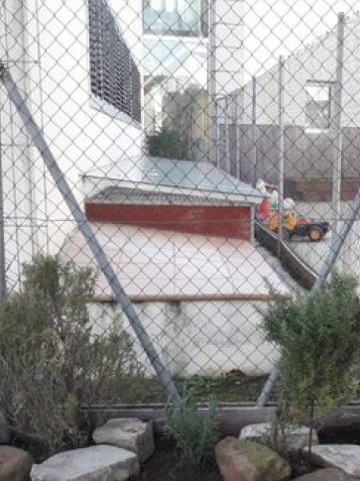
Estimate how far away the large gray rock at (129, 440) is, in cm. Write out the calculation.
Endpoints: (96, 427), (154, 451)
Actual size ~ 28.8 cm
Apparent size = sqrt((154 - 96)**2 + (451 - 427)**2) = 63 px
Focal length ~ 790 px
Depth = focal length * actual size / apparent size = 790 * 28.8 / 63 = 361.1 cm
